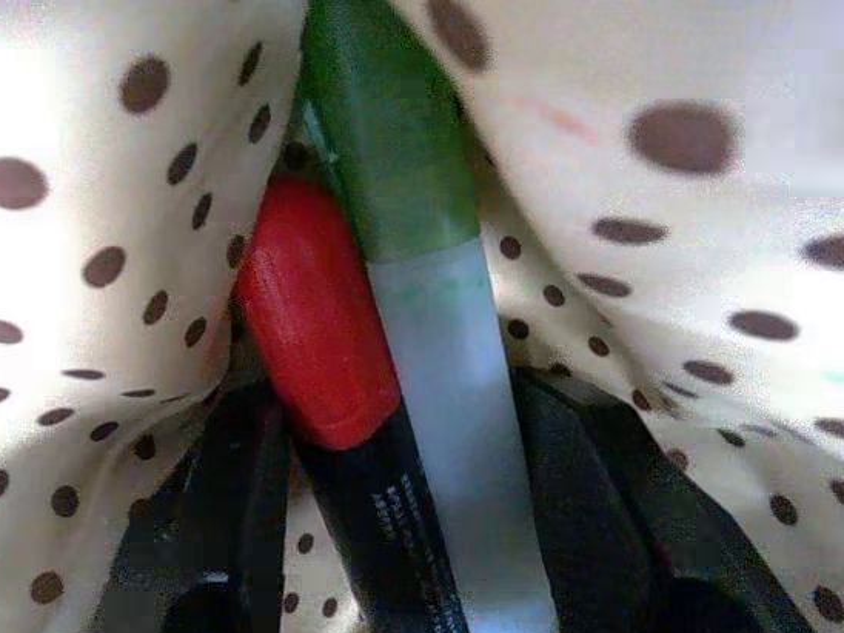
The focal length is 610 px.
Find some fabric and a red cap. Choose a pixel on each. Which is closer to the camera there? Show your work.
Fabric: at (65, 157), depth ≈ 5.2 cm
Red cap: at (301, 291), depth ≈ 7.9 cm
Depths: 5.2 < 7.9
Closer: fabric
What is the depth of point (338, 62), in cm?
6.7
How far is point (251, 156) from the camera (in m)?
0.068
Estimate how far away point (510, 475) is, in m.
0.092
